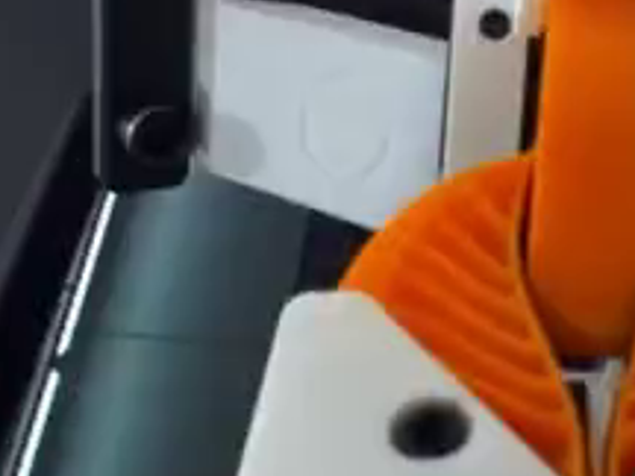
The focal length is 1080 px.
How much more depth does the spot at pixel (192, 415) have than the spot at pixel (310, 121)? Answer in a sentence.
The offset in depth of the spot at pixel (192, 415) relative to the spot at pixel (310, 121) is 2.07m.
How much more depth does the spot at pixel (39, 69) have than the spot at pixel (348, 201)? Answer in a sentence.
The offset in depth of the spot at pixel (39, 69) relative to the spot at pixel (348, 201) is 2.09m.
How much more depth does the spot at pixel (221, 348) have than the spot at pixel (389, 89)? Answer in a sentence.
The offset in depth of the spot at pixel (221, 348) relative to the spot at pixel (389, 89) is 2.17m.
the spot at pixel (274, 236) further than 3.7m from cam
nope
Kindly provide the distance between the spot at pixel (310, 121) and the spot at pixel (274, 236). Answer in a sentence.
The spot at pixel (274, 236) lies at a distance from the spot at pixel (310, 121) of about 2.32m.
